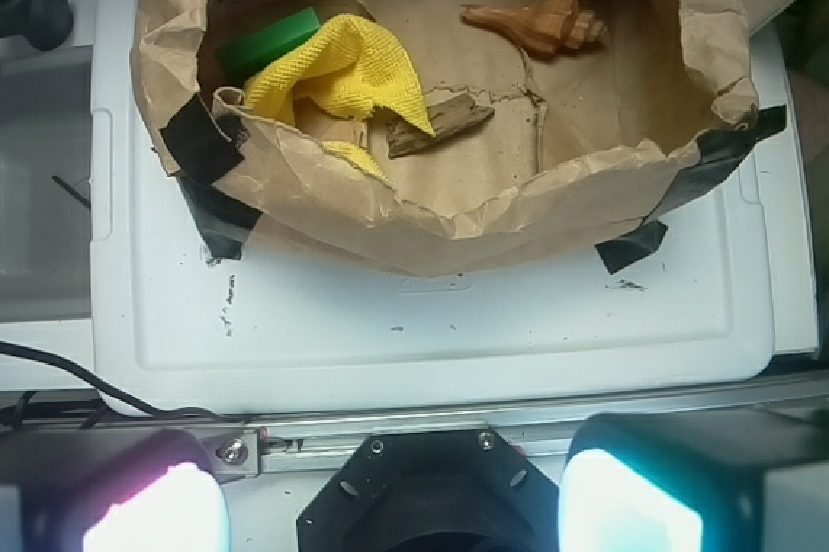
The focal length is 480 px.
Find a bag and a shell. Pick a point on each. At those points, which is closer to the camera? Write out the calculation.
Bag: at (484, 218), depth ≈ 15.6 cm
Shell: at (543, 26), depth ≈ 27.2 cm
Compare the depths: 15.6 < 27.2
Closer to the camera: bag
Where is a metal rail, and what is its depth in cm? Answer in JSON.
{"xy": [513, 423], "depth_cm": 27.7}
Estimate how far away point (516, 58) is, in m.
0.294
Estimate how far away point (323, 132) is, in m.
0.291
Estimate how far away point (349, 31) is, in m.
0.253
